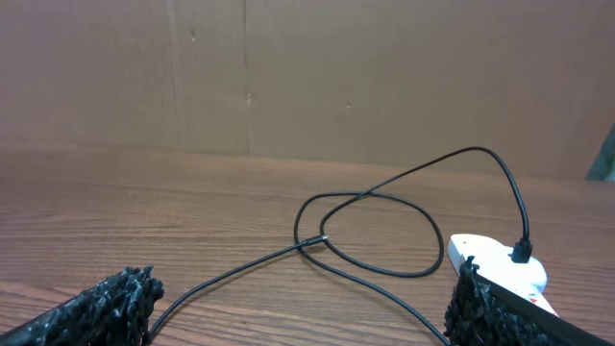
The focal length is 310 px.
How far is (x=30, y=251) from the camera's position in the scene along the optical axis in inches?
14.40

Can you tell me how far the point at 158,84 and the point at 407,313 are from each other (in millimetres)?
586

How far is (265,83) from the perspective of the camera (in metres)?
0.589

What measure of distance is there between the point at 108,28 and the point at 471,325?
71.4 cm

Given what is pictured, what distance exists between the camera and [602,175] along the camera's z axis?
59.9cm

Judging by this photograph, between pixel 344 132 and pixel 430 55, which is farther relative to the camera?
pixel 344 132

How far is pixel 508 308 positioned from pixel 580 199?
24.60 inches

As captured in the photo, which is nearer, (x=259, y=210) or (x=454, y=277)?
(x=454, y=277)

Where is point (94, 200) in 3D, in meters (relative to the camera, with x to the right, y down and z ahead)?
(-0.320, 0.044, 0.471)

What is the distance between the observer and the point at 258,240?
1.309 ft

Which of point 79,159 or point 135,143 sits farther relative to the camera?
point 135,143

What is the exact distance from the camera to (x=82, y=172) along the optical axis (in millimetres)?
556

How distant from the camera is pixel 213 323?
0.946ft

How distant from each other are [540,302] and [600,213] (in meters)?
0.323

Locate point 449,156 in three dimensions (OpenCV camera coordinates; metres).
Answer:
(0.281, -0.030, 0.604)

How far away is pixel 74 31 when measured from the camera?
58.5 cm

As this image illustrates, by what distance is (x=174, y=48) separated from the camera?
581mm

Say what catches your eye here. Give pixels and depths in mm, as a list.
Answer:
- brown wall (287, 66): 574 mm
